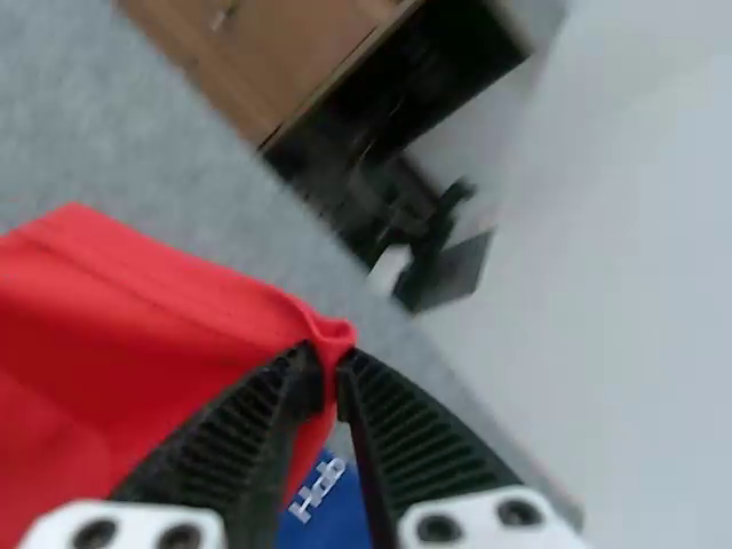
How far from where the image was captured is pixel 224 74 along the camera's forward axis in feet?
4.041

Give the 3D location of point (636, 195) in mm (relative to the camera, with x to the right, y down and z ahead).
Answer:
(490, -131, 923)

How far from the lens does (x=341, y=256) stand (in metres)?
0.536

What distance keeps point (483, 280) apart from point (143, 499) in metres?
1.073

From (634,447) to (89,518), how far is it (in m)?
0.669

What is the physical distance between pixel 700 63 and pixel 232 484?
49.04 inches

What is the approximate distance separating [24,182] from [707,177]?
903 mm

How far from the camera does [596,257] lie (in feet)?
2.923

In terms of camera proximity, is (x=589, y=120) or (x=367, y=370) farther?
(x=589, y=120)

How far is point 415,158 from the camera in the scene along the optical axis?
5.596 ft

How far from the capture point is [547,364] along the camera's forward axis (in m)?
0.805

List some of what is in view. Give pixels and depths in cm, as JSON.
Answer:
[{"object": "wooden cabinet", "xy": [229, 56], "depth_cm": 119.9}, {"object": "blue shirt", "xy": [315, 499], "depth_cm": 39.1}]

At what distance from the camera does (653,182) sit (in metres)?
0.911

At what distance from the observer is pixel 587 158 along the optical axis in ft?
3.706

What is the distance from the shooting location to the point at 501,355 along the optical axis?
90.2cm

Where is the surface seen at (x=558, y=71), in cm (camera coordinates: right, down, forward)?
(54.7, -54.3, 143.3)

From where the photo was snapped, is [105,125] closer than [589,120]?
Yes

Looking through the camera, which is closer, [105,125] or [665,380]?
[105,125]
